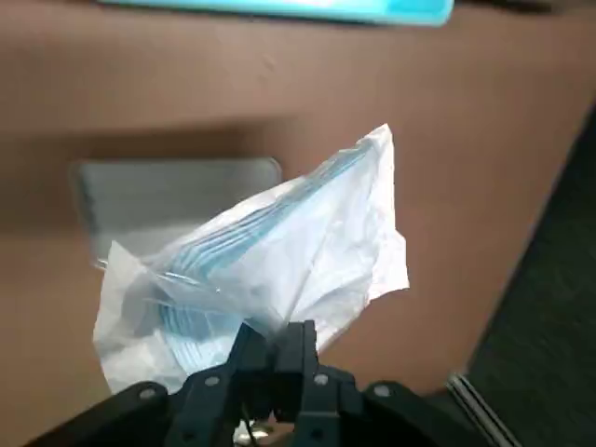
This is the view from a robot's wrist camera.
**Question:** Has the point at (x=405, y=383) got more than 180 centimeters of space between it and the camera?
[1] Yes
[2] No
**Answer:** [2]

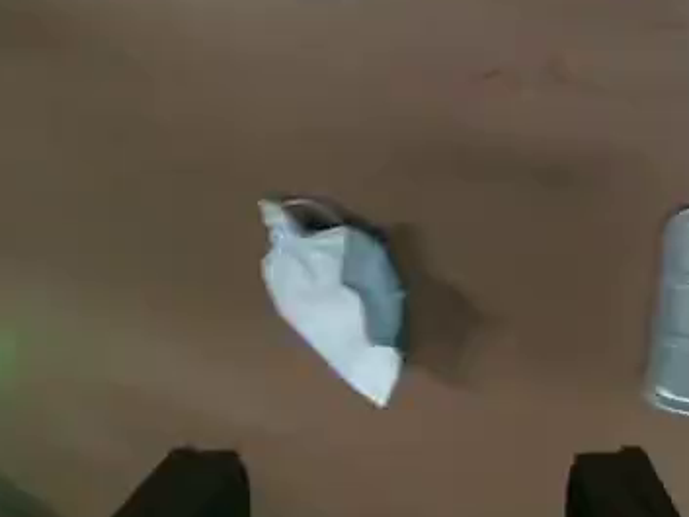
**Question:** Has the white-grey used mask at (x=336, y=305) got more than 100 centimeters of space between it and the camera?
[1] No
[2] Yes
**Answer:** [1]

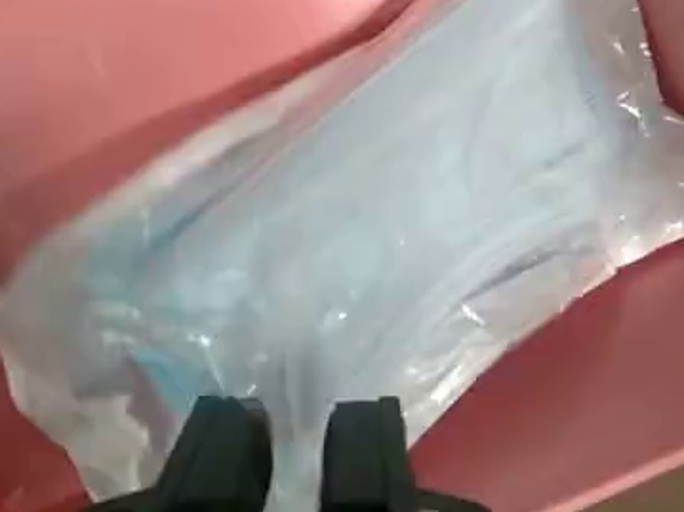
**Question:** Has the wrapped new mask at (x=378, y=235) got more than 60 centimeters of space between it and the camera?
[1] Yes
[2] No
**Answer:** [2]

